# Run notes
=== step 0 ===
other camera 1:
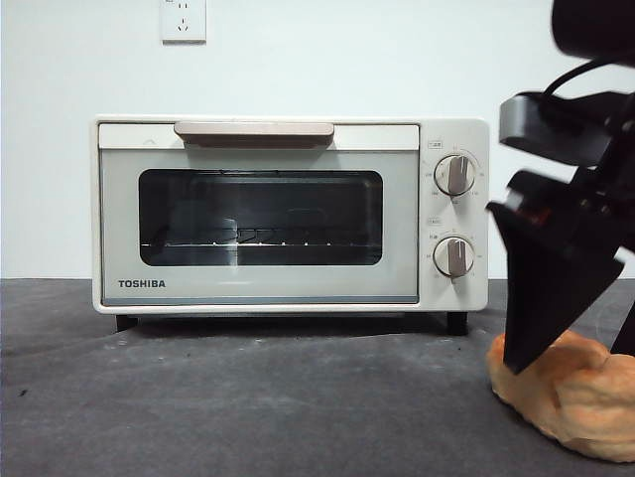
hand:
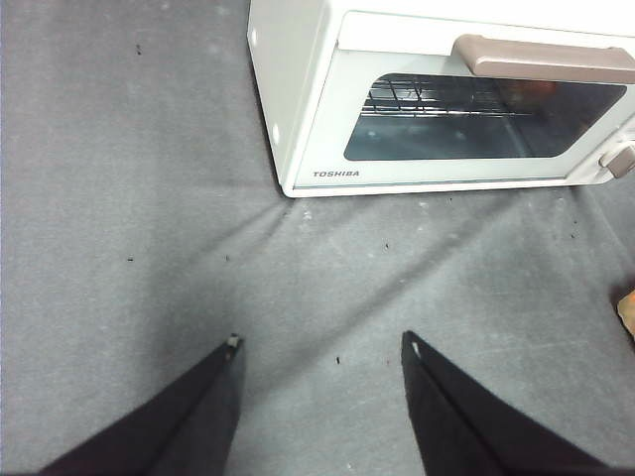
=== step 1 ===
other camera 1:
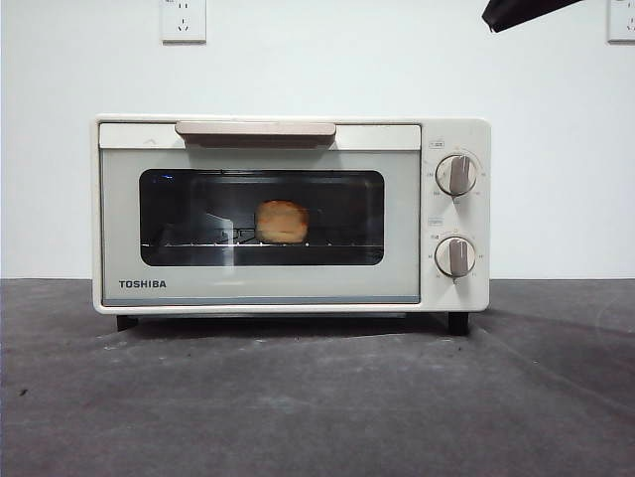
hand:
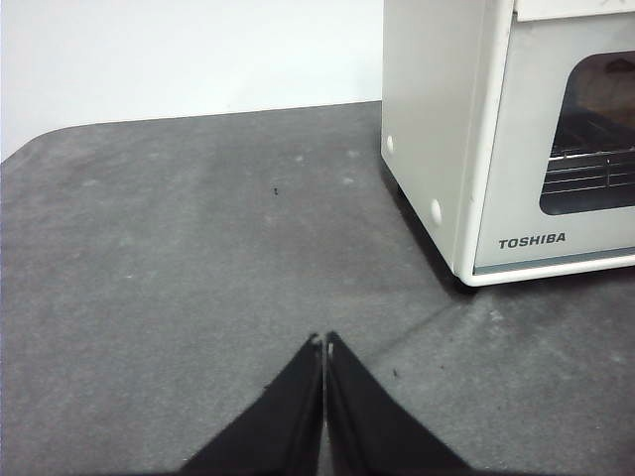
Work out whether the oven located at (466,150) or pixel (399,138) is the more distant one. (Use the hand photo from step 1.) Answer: Pixel (399,138)
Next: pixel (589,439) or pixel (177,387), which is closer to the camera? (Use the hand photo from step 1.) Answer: Pixel (589,439)
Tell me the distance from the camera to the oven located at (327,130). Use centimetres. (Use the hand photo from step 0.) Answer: Approx. 32.3 centimeters
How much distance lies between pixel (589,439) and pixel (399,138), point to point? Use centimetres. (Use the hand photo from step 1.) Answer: Approx. 24.5 centimeters
